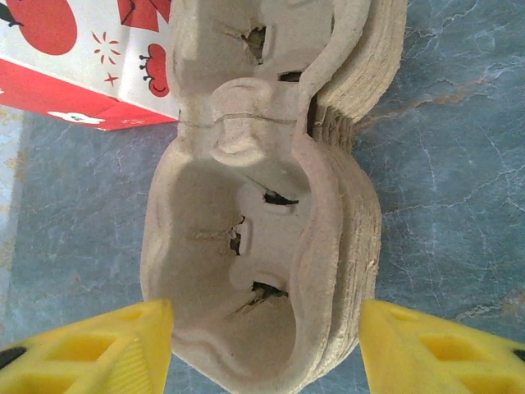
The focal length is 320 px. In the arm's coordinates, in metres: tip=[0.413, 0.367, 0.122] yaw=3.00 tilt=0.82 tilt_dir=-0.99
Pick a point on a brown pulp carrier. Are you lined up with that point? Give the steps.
Brown pulp carrier: at (246, 230)
Spot straight below the gripper: (294, 305)
Gap right in the image ~ -0.053 m
Gap up in the image ~ 0.026 m
Image right, in the arm's axes = (cos(yaw), sin(yaw)) = (cos(3.00), sin(3.00)) = (-0.990, 0.141)
Image up, in the arm's axes = (-sin(yaw), cos(yaw)) = (-0.141, -0.990)
Move = gap right * image right + gap up * image up = -0.053 * (-0.990, 0.141) + 0.026 * (-0.141, -0.990) = (0.049, -0.033) m
Goal = tip + move = (0.413, 0.367) + (0.049, -0.033) = (0.462, 0.334) m
Length of the move = sqrt(0.049**2 + (-0.033)**2) = 0.059 m
Lined up (within 0.02 m)? 0.059 >= 0.02, so no
